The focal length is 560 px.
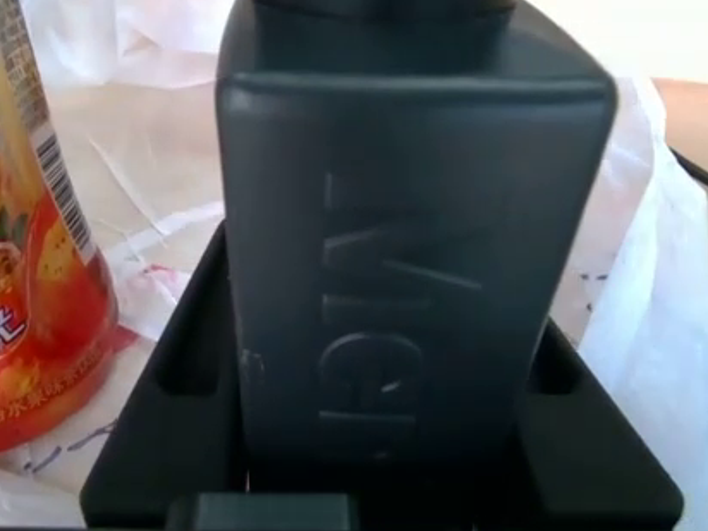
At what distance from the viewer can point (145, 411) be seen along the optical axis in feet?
0.25

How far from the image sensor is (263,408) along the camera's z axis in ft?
0.23

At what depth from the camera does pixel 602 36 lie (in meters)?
0.36

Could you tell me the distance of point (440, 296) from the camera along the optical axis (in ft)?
0.20

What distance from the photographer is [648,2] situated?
1.136 ft

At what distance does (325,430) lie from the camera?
73 millimetres

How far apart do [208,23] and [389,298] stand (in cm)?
19.7

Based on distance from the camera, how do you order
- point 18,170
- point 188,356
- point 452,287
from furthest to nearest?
point 18,170 > point 188,356 > point 452,287

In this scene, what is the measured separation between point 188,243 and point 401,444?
4.97 inches

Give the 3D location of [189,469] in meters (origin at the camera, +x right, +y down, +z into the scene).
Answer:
(-0.021, 0.026, 0.070)

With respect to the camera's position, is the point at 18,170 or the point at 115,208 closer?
the point at 18,170

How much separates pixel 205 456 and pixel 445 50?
0.06 m

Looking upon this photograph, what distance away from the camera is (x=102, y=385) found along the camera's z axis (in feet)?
0.45

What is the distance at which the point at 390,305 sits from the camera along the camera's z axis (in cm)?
6.2

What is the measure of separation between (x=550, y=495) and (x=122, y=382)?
10.6 cm

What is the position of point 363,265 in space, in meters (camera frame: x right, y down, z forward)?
(0.001, 0.000, 0.059)

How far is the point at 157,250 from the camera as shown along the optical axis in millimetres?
176

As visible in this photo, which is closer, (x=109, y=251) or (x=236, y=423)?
(x=236, y=423)

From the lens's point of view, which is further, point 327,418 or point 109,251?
point 109,251

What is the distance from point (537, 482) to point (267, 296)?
41 millimetres

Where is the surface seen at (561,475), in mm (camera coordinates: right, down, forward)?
(25, 26, 74)

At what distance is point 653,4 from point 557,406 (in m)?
0.35

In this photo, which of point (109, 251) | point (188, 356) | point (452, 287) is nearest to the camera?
point (452, 287)
